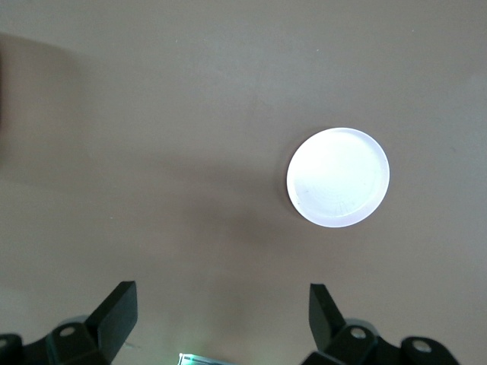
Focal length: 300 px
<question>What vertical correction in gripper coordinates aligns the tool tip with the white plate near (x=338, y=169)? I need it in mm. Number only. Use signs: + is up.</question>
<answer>42</answer>
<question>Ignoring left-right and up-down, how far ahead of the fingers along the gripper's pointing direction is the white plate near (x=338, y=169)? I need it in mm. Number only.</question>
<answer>386</answer>
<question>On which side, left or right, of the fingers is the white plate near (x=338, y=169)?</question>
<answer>right</answer>
